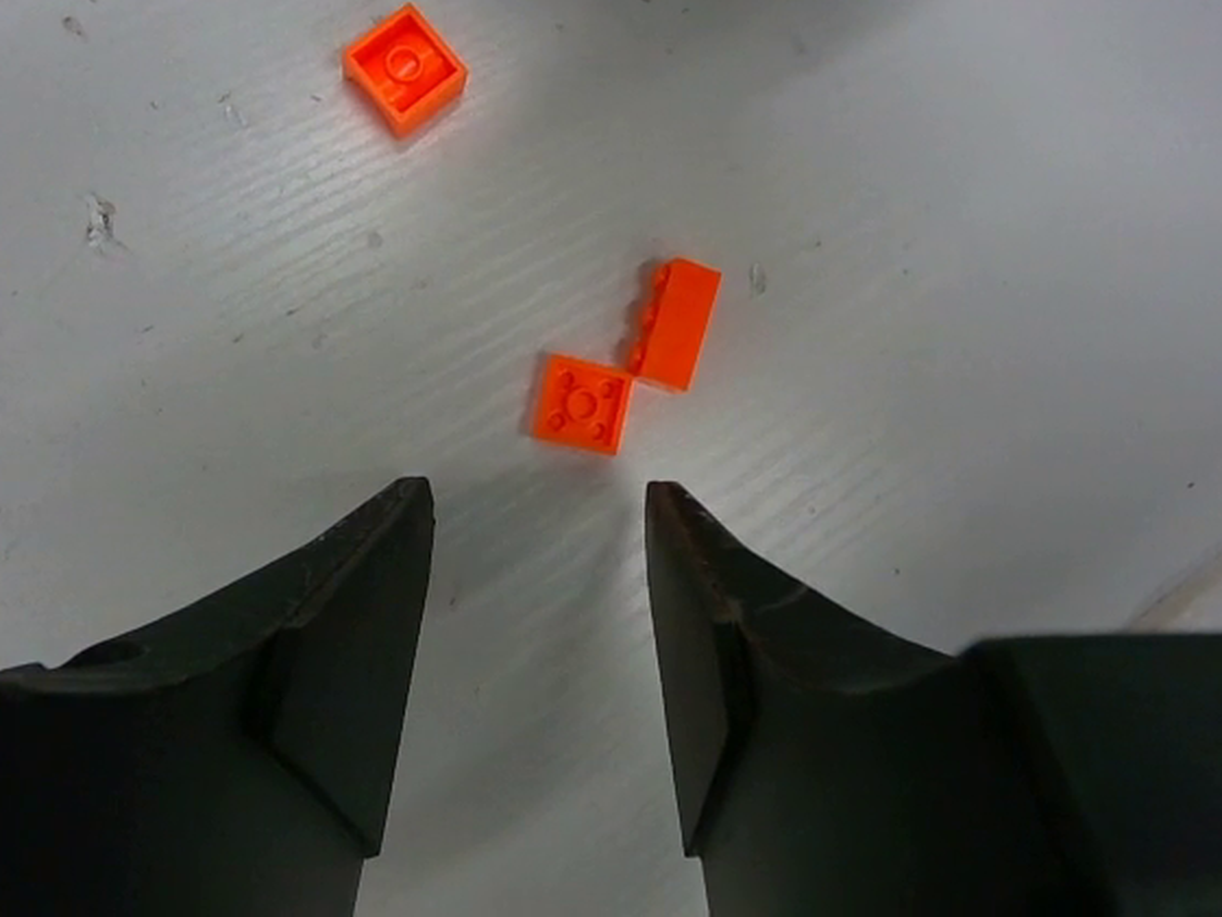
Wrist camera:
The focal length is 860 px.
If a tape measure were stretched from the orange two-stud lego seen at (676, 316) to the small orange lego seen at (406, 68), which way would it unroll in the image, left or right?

left

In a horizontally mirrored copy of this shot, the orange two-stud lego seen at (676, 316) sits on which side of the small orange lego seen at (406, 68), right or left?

left

